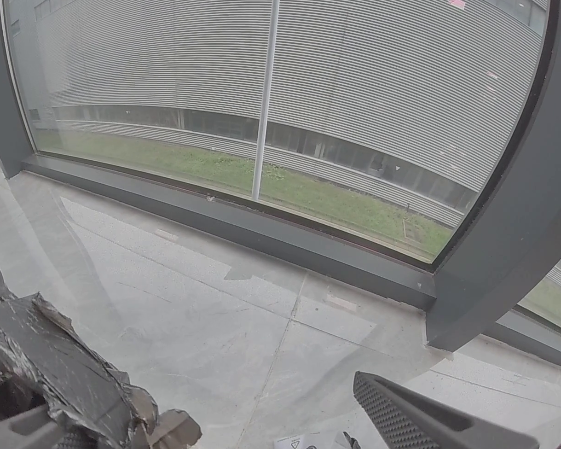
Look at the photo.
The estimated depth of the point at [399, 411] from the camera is 6.0cm.
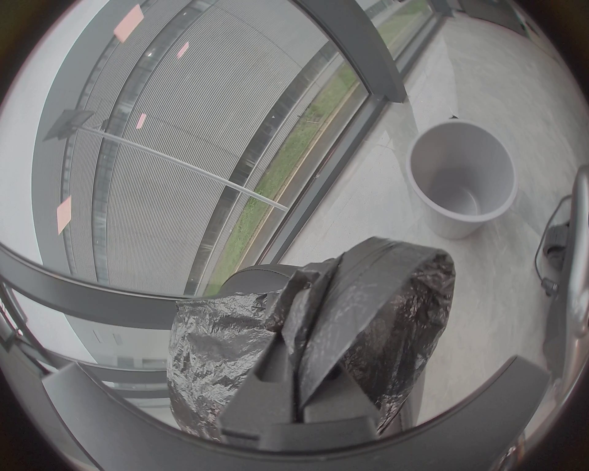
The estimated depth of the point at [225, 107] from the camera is 38.1cm.
